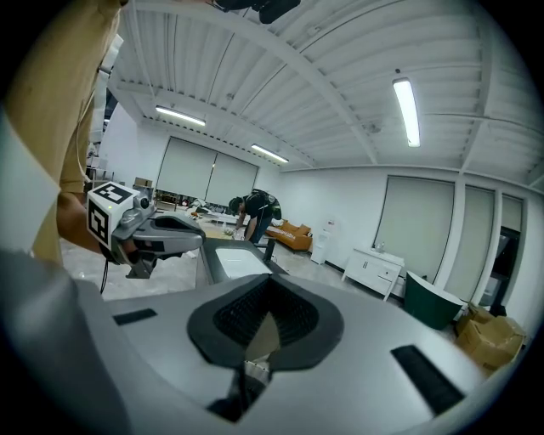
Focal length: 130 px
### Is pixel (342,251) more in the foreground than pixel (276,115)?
nope

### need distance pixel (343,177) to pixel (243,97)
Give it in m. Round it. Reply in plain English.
A string stretched from pixel (343,177) to pixel (243,97) would measure 3.1 m.

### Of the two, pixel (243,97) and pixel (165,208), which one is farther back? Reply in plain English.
Comparing pixel (165,208) and pixel (243,97), the more distant object is pixel (165,208).

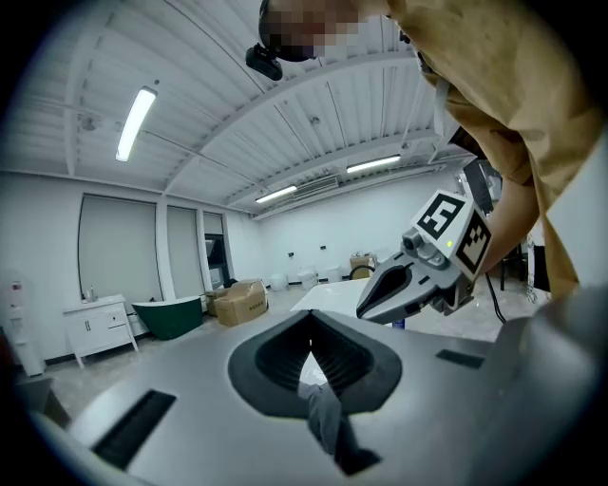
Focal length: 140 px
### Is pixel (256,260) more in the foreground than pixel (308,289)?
nope

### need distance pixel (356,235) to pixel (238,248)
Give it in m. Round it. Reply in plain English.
A string stretched from pixel (356,235) to pixel (238,248) would measure 3.5 m.

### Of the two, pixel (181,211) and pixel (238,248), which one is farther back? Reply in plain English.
Comparing pixel (238,248) and pixel (181,211), the more distant object is pixel (238,248).

